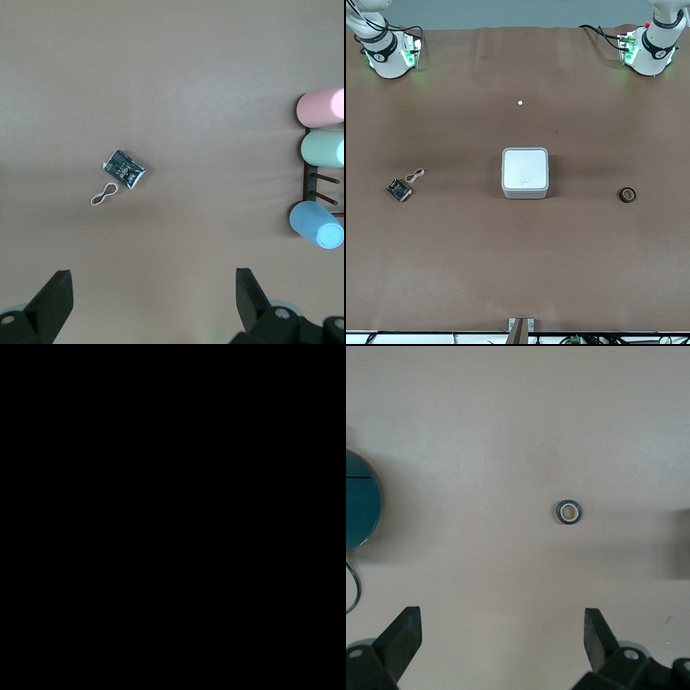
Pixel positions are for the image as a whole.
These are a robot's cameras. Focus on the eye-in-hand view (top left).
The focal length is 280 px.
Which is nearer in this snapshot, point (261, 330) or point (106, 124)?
point (261, 330)

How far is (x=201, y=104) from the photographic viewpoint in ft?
1.95

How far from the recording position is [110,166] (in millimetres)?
589

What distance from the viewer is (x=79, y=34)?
0.58 m

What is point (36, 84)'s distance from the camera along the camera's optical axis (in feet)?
1.96

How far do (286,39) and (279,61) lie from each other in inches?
1.81

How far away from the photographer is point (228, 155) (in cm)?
61.0

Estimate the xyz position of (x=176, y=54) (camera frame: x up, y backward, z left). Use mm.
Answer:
(247, -579, -10)

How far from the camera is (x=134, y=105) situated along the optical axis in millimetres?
599

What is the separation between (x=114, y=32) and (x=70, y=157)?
11.17 inches

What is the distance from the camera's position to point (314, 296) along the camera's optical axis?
25.86 inches

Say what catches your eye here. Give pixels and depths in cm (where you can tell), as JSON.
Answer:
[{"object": "wrapper", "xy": [124, 169], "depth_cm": 58.3}, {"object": "band", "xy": [104, 194]}]

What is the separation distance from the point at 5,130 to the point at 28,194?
15.1 centimetres

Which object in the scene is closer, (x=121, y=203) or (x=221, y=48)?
(x=221, y=48)

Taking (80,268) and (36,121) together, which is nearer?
(36,121)

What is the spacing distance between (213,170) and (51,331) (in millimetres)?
519

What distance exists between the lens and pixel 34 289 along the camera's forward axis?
0.67 metres

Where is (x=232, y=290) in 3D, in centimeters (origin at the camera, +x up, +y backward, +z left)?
(-28.4, -66.0, -14.5)
